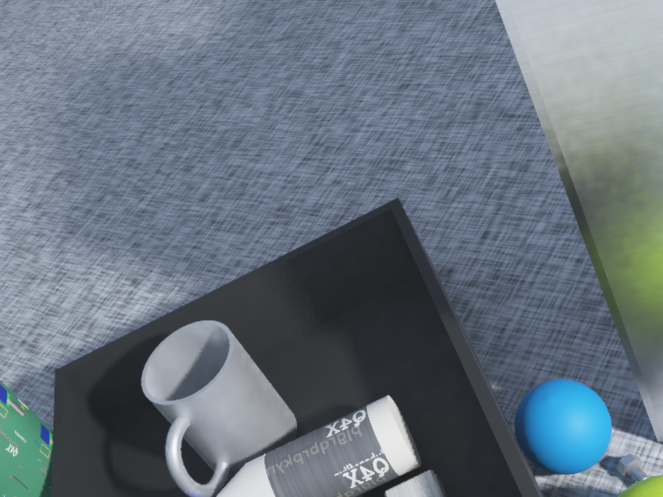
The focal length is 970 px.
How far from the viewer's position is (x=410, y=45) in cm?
102.1

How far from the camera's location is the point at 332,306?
76.7 cm

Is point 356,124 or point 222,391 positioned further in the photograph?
point 356,124

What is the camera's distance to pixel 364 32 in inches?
42.67

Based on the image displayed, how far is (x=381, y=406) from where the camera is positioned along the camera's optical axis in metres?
0.622

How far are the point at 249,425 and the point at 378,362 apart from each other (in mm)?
116

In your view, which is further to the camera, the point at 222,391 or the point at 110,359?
the point at 110,359

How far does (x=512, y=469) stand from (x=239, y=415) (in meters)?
0.204

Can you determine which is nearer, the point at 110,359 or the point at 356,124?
the point at 110,359

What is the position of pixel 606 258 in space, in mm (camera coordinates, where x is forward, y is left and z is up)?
(474, -134, -5)

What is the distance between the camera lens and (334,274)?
749 mm

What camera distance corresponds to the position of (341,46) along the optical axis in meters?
1.082

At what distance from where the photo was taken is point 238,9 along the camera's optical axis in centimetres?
126.9

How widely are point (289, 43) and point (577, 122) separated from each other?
76.2 centimetres

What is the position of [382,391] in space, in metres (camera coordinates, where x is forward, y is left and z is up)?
(0.698, -0.037, -0.103)

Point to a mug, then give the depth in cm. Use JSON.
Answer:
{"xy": [217, 411], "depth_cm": 63.8}

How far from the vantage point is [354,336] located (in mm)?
749

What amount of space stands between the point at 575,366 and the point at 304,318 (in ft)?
0.730

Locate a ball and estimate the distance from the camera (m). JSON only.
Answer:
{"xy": [562, 426], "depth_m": 0.556}
